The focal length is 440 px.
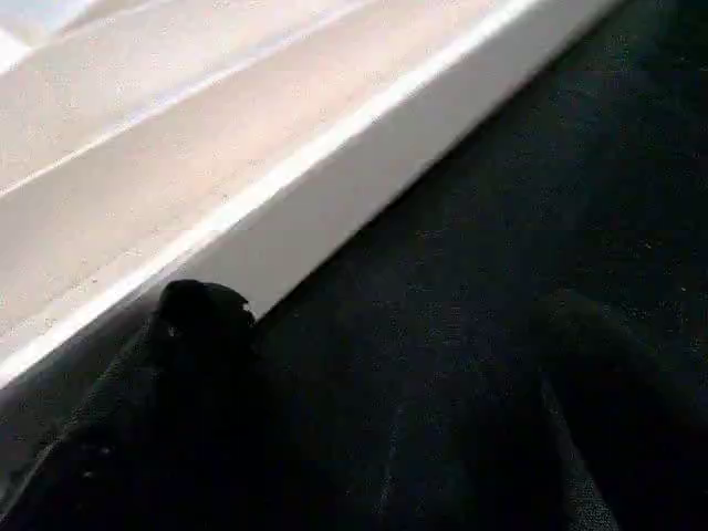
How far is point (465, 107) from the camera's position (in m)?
0.199

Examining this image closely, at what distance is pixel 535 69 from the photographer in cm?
21.6

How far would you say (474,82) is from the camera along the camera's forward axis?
0.207m

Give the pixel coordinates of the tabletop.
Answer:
(333, 178)
